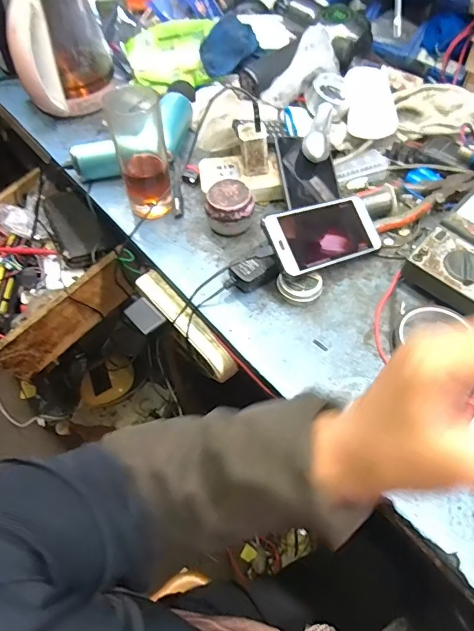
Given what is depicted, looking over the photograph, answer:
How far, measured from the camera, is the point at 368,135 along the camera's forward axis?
2.063 feet

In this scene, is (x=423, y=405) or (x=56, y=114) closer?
(x=423, y=405)

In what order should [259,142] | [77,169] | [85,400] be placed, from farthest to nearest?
[85,400] → [77,169] → [259,142]

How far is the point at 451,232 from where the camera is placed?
0.520 meters

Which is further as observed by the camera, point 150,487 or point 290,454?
point 150,487

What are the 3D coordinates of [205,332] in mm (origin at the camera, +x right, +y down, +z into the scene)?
(-37, 20, 526)

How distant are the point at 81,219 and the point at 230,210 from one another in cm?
30.4

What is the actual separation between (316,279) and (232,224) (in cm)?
13.3

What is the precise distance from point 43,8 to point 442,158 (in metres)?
0.626

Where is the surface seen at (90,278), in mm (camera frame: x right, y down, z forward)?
(-228, -57, 682)

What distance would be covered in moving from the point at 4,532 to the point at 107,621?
2.73 inches

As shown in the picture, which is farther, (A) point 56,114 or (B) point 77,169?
(A) point 56,114

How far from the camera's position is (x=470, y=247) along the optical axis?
20.03 inches

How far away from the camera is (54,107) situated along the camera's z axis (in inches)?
28.58

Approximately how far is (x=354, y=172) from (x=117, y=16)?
591 millimetres

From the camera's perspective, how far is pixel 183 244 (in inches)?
22.71

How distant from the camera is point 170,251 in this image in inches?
22.51

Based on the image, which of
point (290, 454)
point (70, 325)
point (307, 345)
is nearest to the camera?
point (290, 454)

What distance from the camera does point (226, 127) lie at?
0.624m

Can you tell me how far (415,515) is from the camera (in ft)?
1.240

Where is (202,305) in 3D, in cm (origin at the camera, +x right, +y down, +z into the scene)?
(-4.1, -1.1, 51.0)

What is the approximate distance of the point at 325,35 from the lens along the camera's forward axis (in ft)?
2.355

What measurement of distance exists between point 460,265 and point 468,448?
323mm
